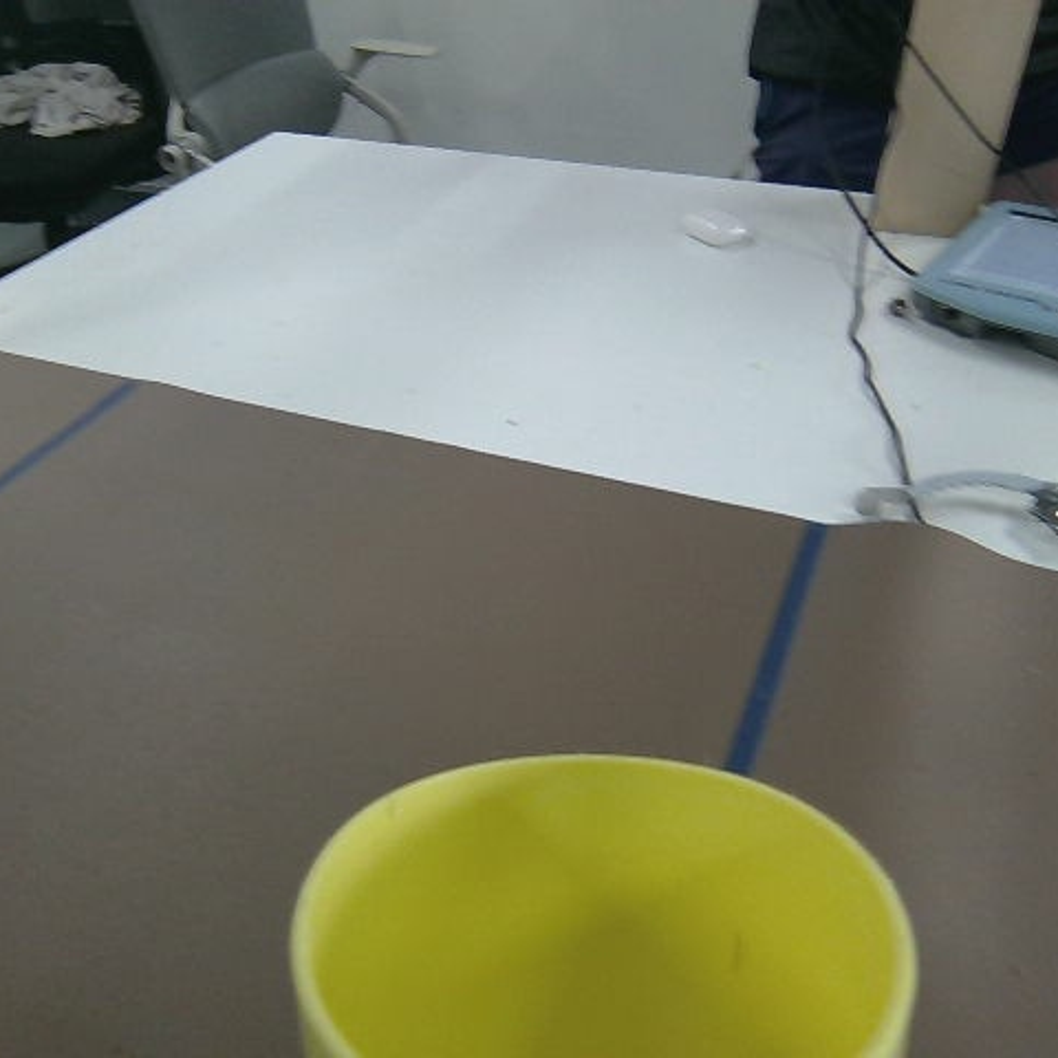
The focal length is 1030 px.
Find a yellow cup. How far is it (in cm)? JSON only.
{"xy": [536, 904], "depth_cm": 15.7}
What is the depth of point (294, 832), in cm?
36.3
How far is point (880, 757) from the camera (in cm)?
37.6
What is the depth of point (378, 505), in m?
0.516
